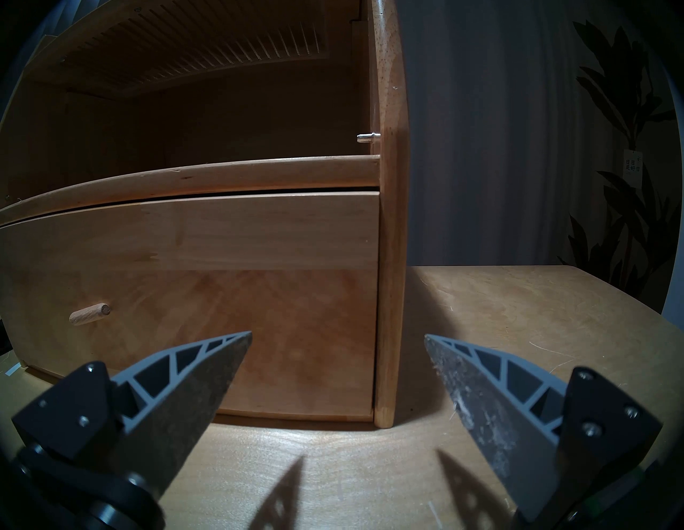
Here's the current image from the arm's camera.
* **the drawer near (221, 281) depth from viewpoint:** 0.134m
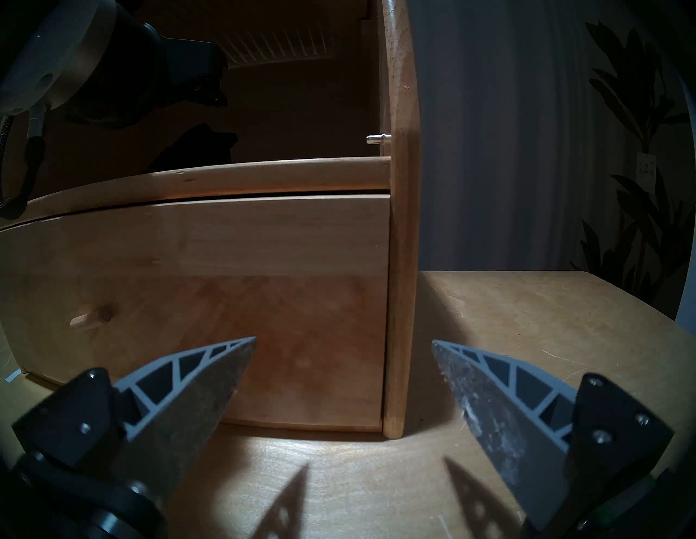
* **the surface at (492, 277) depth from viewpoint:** 0.447m
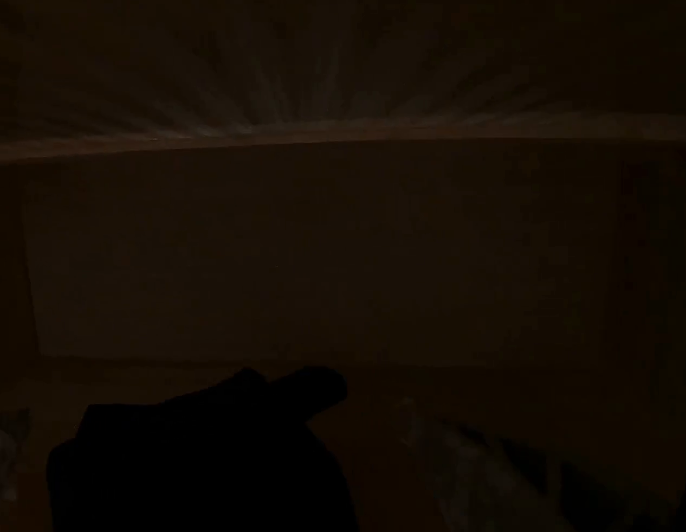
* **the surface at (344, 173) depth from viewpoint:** 0.319m
